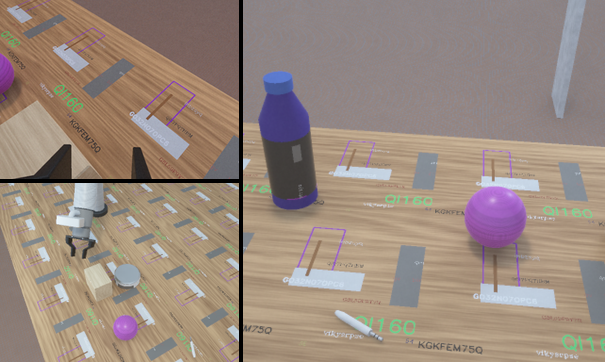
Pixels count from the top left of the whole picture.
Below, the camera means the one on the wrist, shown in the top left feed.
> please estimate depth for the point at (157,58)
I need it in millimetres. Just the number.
289
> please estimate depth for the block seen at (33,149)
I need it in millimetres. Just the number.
137
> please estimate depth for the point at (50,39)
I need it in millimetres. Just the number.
333
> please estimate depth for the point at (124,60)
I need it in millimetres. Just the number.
291
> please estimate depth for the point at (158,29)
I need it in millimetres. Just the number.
1828
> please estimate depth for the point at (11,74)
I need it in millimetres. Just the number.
250
